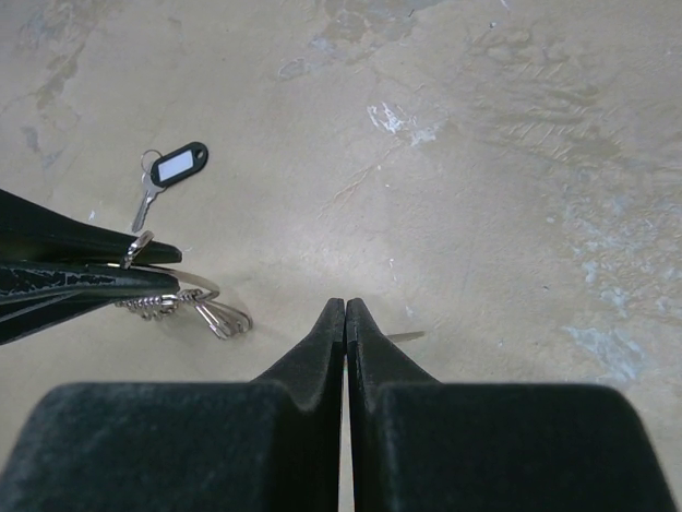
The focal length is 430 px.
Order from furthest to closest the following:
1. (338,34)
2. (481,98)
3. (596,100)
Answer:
(338,34)
(481,98)
(596,100)

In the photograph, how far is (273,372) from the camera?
84 millimetres

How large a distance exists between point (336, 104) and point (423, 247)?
10.4 centimetres

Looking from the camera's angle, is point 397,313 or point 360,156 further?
point 360,156

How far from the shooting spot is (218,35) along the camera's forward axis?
31.0cm

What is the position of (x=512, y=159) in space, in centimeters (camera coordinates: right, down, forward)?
(8.3, -4.7, 20.7)

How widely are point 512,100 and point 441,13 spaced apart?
2.74 inches

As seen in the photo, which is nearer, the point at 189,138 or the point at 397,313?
the point at 397,313

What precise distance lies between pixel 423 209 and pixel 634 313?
4.10 inches

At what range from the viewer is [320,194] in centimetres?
25.0

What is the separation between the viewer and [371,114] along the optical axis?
24.5 centimetres

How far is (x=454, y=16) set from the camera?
0.234m

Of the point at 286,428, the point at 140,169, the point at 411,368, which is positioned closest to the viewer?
the point at 286,428

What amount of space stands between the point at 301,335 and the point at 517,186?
0.136m

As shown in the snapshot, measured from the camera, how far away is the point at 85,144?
35.4cm

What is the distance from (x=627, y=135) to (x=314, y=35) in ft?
0.620

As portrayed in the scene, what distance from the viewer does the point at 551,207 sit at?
19.5cm

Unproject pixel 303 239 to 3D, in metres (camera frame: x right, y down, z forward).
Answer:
(-0.021, -0.009, 0.249)

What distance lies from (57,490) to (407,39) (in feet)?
0.859

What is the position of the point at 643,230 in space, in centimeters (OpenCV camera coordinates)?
(12.9, -1.1, 17.8)

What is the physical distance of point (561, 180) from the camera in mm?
195

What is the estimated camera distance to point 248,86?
289 mm

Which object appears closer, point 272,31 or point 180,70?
point 272,31
